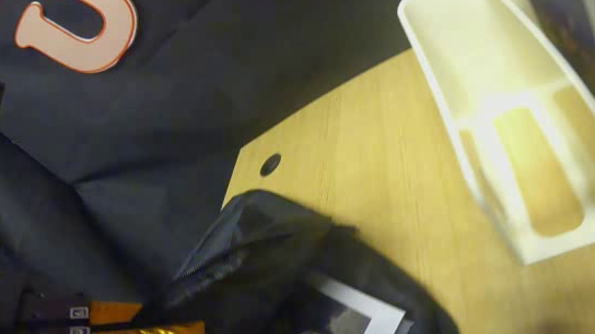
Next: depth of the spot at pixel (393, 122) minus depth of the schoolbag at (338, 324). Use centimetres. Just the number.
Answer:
20.0
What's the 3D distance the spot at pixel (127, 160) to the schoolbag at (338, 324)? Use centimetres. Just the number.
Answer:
73.0
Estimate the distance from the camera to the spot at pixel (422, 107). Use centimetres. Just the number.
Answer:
44.7
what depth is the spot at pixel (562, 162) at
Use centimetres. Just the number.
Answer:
25.4
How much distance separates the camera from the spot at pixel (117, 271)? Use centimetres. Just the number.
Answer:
71.0
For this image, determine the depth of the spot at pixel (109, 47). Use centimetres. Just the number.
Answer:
54.9
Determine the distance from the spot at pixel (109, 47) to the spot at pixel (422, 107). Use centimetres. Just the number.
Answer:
55.9
